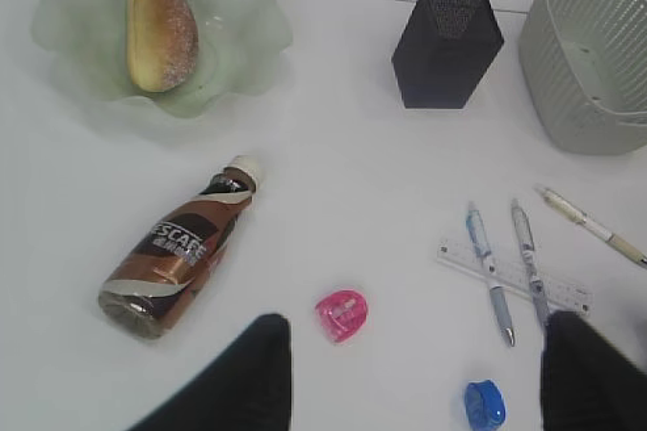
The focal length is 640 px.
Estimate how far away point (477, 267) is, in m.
0.62
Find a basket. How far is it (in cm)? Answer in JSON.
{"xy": [605, 78], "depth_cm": 82.9}
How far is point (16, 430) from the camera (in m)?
0.44
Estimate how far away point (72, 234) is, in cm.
51.5
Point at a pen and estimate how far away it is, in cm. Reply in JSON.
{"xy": [576, 216], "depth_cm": 68.5}
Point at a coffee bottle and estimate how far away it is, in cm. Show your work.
Location: (164, 272)
Opposite edges: (121, 324), (257, 166)
Apparent span = sqrt((257 - 121)^2 + (324 - 166)^2) = 208 px
Actual span ≈ 16.4 cm
Distance = focal length * actual span / apparent span = 640 * 16.4 / 208 = 50.5 cm
